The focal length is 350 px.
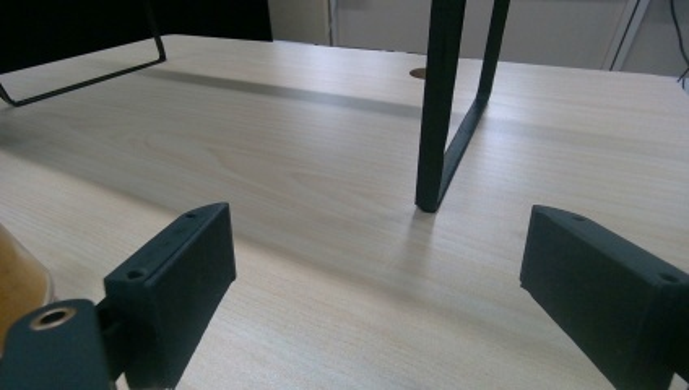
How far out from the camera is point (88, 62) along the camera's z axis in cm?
66.0

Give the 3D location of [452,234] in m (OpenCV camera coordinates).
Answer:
(0.075, 0.028, 0.247)

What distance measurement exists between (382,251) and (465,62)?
0.478m

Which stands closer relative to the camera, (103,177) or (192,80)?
(103,177)

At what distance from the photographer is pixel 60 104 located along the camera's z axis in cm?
47.7

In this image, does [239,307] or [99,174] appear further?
[99,174]

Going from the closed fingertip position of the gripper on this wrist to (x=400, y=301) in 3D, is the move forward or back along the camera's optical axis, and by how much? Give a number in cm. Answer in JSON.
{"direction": "forward", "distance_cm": 9.0}

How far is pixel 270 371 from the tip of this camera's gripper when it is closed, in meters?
0.107

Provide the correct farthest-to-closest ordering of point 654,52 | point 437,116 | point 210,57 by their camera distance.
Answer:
point 654,52 > point 210,57 > point 437,116

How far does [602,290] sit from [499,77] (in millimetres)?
521

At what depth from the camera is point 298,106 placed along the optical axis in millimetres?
450

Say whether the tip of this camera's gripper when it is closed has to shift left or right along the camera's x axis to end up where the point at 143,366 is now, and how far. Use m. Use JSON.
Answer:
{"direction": "left", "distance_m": 0.044}

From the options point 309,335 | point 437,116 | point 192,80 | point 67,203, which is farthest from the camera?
point 192,80

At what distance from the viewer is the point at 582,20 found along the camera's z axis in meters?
1.340

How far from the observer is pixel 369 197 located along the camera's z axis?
0.287m

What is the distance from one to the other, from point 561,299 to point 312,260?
16.3 cm

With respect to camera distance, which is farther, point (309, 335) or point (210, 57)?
point (210, 57)

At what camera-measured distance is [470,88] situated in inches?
19.29

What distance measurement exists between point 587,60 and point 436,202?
1548mm

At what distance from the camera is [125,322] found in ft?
0.194

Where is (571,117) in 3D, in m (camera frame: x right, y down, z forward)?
(0.259, -0.089, 0.402)

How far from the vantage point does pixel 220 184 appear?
1.006 ft

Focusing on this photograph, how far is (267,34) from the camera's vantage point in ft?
5.186

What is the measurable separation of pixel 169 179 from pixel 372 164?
183 millimetres

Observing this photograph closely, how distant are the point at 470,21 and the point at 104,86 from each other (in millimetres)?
1500

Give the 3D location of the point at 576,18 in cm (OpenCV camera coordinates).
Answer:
(89.0, -67.8, 134.8)

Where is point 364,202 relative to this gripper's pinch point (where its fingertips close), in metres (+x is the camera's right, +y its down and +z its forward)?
(0.007, -0.001, 0.169)
